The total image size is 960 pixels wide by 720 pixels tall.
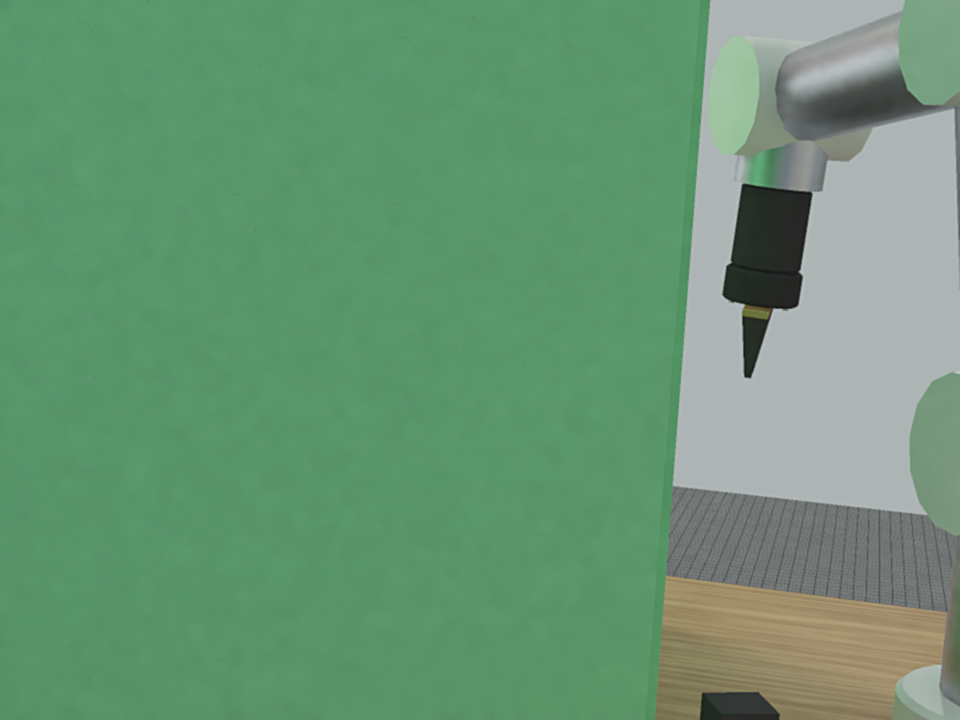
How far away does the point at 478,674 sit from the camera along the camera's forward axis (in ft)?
2.61

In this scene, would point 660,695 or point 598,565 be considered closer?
point 598,565

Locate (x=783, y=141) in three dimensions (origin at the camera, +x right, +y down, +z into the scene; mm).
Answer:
(242, -174, 1147)

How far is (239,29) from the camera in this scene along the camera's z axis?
75.7cm

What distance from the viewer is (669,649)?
104.2 centimetres

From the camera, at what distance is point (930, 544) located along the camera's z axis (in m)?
4.95

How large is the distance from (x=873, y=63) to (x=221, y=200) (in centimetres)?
46.9

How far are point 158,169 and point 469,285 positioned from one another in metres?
0.18

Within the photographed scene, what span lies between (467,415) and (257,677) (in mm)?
191

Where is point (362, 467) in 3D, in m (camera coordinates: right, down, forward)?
(-0.064, 0.059, 0.784)

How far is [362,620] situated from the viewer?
796 millimetres

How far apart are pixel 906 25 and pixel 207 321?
1.551 ft

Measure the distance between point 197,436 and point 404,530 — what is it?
125 millimetres

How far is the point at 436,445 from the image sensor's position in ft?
2.56

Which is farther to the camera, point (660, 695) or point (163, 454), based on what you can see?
point (660, 695)

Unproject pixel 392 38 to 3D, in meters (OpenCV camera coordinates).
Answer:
(-0.046, -0.168, 0.751)

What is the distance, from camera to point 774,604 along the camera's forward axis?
3.819ft

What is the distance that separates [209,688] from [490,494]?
0.641ft

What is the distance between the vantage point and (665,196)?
2.463ft

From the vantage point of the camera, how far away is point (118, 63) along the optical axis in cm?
76.4
